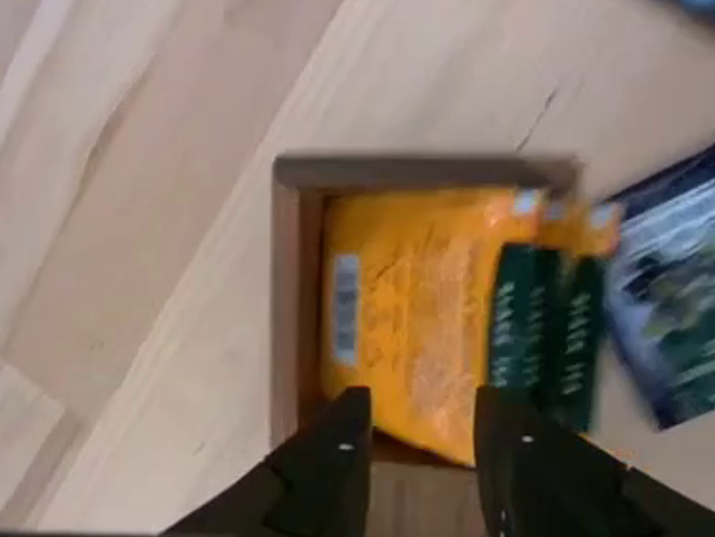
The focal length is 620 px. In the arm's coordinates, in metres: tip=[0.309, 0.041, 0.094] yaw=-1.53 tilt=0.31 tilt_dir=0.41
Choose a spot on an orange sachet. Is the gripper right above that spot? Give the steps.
Orange sachet: pixel (408, 333)
Going straight down, the gripper lands at: (414, 373)
Offset right in the picture ≈ -0.002 m
Offset up in the picture ≈ 0.010 m
Picture right, in the arm's axes = (cos(yaw), sin(yaw)) = (cos(-1.53), sin(-1.53)) = (0.041, -0.999)
Picture up, in the arm's axes = (-sin(yaw), cos(yaw)) = (0.999, 0.041)
Move = offset right × picture right + offset up × picture up = -0.002 × (0.041, -0.999) + 0.010 × (0.999, 0.041) = (0.010, 0.002) m
Target = tip + move = (0.309, 0.041) + (0.010, 0.002) = (0.319, 0.043) m
Distance to move = √(0.010² + 0.002²) = 0.010 m
Lined up (within 0.02 m)? 0.010 < 0.02, so yes
